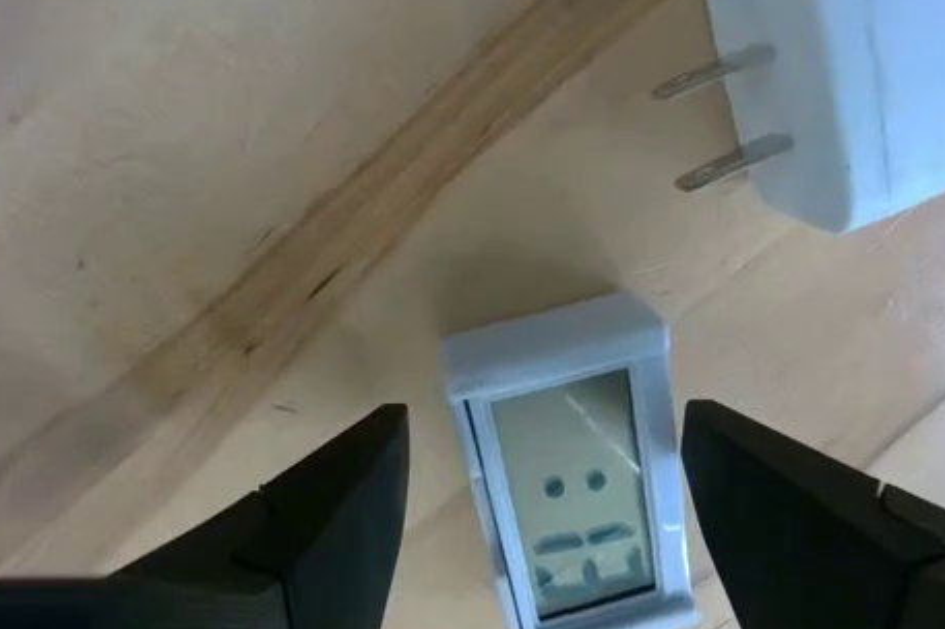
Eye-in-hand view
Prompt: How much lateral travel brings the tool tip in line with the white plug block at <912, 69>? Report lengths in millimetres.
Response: My estimate is 39 millimetres to the right.

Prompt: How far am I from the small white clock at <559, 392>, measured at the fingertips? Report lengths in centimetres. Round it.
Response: Around 1 centimetre, I'd say.

